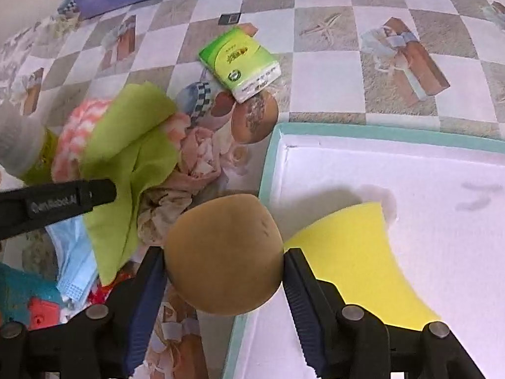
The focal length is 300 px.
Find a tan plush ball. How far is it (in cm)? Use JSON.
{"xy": [225, 248], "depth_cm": 10.9}
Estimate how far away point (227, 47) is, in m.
0.252
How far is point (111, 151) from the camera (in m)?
0.214
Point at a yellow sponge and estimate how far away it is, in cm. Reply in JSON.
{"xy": [345, 248], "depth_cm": 15.3}
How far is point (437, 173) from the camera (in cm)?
17.3
